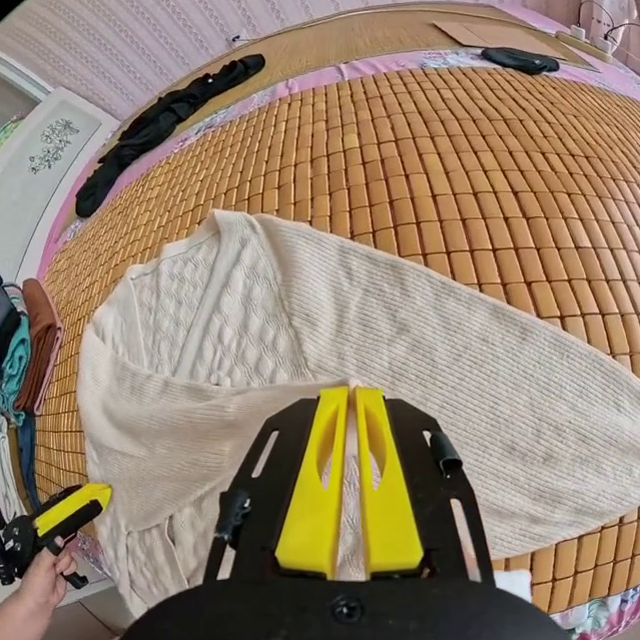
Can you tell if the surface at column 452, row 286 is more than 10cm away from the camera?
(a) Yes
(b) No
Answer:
(a) Yes
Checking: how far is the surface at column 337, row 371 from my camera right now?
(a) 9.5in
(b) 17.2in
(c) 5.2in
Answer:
(a) 9.5in
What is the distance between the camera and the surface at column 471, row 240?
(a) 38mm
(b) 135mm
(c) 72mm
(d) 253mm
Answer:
(d) 253mm
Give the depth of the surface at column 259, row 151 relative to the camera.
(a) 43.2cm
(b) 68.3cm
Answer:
(a) 43.2cm
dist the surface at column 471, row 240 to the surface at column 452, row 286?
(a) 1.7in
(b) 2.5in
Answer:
(b) 2.5in
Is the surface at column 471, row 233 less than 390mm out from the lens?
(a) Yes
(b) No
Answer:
(a) Yes
